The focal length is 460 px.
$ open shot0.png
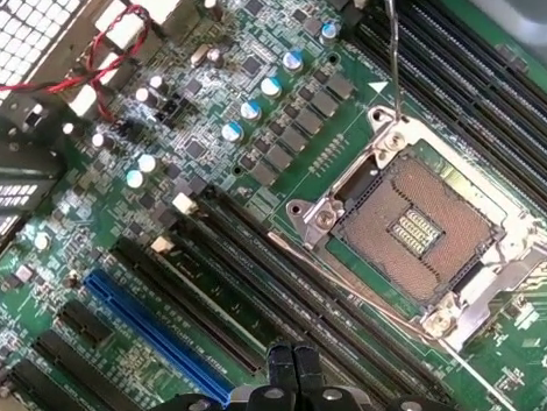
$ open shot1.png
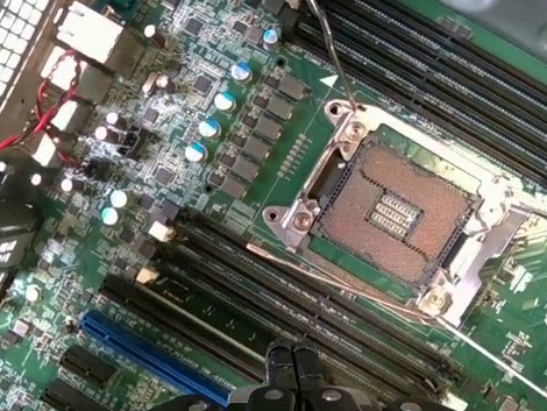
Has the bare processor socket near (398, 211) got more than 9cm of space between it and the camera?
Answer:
yes
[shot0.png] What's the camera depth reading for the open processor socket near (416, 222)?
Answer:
around 20.9cm
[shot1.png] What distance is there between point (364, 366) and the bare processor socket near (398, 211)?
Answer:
around 7.2cm
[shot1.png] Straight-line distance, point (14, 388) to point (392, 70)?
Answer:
around 23.8cm
